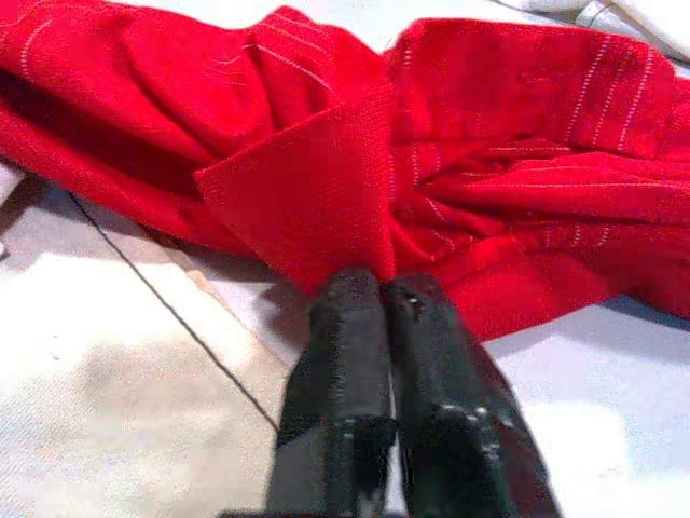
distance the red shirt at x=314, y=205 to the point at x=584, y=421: 8.5cm.
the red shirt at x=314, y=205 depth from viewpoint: 9.6cm.
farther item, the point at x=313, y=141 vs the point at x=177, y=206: The point at x=177, y=206.
